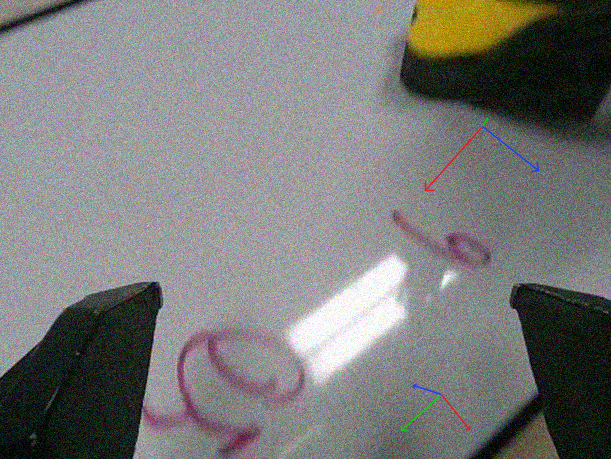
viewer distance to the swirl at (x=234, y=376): 5.3 inches
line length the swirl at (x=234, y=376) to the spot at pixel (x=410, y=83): 4.6 inches
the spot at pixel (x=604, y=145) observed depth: 7.4 inches
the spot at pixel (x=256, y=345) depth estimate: 5.5 inches
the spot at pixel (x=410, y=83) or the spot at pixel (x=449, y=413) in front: the spot at pixel (x=449, y=413)
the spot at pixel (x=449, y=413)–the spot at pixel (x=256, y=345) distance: 2.1 inches
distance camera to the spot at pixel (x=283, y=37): 7.7 inches
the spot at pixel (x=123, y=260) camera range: 5.8 inches
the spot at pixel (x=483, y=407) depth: 5.5 inches
